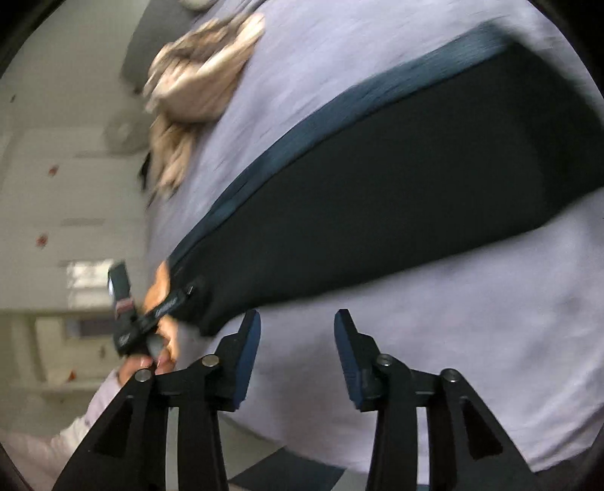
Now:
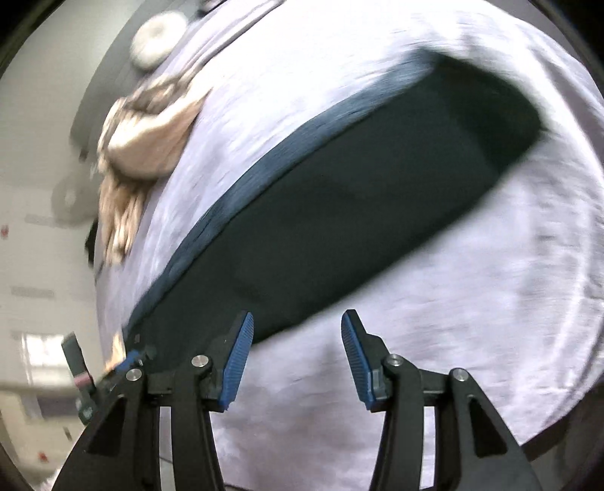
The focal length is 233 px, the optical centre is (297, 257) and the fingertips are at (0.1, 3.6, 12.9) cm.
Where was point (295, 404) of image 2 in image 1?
[304, 370]
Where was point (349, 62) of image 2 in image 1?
[407, 22]
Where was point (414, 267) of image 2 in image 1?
[428, 280]
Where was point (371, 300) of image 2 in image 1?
[378, 298]
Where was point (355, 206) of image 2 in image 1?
[383, 194]
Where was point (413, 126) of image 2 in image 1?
[467, 114]
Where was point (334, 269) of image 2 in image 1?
[350, 256]
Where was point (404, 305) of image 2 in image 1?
[408, 313]
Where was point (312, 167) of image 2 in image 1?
[349, 141]
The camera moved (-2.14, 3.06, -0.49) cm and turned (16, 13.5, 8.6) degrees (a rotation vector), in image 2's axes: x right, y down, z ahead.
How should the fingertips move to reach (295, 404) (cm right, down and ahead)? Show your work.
Match in image 1: (304, 370)
Lens distortion: too large to triangulate
Depth ~ 16.2 cm
Right of the camera ~ -0.1 cm
Down from the camera ~ 11.9 cm
Offset = (right, down, depth) - fingertips = (-0.1, 11.9, 16.2) - (0.1, 3.6, 12.9) = (-0.2, 8.3, 3.3) cm
Between the fingers? no
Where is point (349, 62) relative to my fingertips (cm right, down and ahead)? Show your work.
Match in image 1: (407, 22)
Lens distortion: too large to triangulate
Depth ~ 17.9 cm
Right of the camera ~ 5.6 cm
Down from the camera ~ -21.0 cm
Offset = (right, down, depth) - fingertips = (5.6, -21.0, 17.9) - (0.1, 3.6, 12.9) = (5.5, -24.6, 5.0) cm
Between the fingers? no
